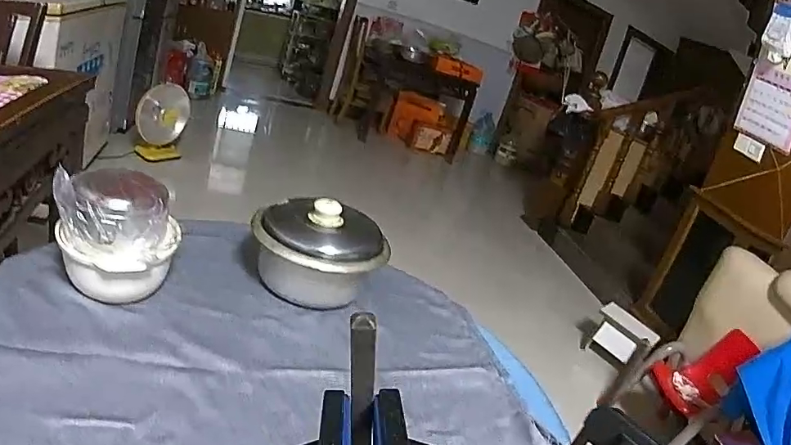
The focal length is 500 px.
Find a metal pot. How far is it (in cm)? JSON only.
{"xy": [319, 247], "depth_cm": 73.1}
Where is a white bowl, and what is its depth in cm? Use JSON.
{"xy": [105, 276], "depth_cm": 60.6}
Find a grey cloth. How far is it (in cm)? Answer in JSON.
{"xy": [74, 420], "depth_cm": 46.5}
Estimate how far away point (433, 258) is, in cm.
256.1
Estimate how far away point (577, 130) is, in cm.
303.4
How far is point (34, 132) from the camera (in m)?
0.71
